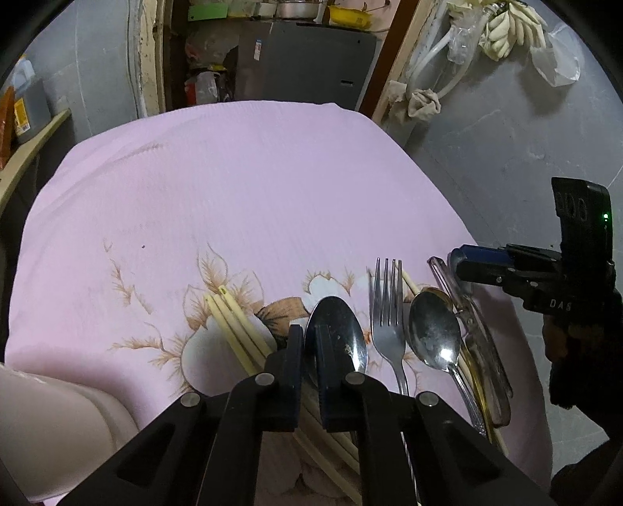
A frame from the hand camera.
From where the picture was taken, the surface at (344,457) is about 0.097 metres away.
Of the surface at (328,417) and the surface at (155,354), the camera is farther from the surface at (155,354).
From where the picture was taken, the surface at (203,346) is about 0.115 metres away.
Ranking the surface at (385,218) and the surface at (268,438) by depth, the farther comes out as the surface at (385,218).
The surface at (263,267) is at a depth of 0.149 metres.
